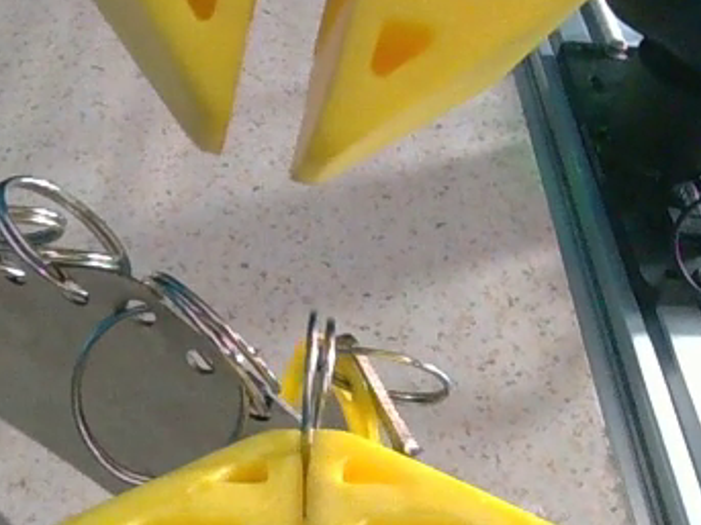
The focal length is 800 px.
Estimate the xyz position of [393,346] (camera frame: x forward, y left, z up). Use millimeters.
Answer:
(351, -18, -35)

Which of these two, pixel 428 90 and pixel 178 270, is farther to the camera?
pixel 178 270

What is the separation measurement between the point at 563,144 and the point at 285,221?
16.9 cm

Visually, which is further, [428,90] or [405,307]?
[405,307]

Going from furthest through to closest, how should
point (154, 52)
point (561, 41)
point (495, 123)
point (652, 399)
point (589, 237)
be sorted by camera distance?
1. point (561, 41)
2. point (495, 123)
3. point (589, 237)
4. point (652, 399)
5. point (154, 52)

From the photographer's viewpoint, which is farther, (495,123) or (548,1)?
(495,123)

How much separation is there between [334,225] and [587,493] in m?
0.161

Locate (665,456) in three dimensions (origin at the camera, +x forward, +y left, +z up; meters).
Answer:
(0.332, -0.124, -0.076)

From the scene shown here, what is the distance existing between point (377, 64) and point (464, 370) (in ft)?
0.923

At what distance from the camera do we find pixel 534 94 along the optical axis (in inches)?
18.85

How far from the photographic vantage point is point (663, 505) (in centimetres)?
32.3

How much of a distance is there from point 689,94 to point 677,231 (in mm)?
66

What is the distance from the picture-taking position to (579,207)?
16.44 inches

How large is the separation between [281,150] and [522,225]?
0.130 m

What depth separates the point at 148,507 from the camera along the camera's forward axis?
7.3 centimetres

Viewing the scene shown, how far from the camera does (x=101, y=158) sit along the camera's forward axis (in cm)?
40.0

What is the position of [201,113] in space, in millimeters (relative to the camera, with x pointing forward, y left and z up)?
(77, 15, 15)

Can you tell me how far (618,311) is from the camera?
1.240 feet

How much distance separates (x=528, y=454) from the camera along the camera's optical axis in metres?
0.327

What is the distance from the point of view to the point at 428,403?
33.2 centimetres

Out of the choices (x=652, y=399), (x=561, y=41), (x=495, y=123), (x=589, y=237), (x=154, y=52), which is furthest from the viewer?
(x=561, y=41)

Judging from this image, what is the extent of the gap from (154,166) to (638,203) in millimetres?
247

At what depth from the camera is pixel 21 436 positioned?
301 mm
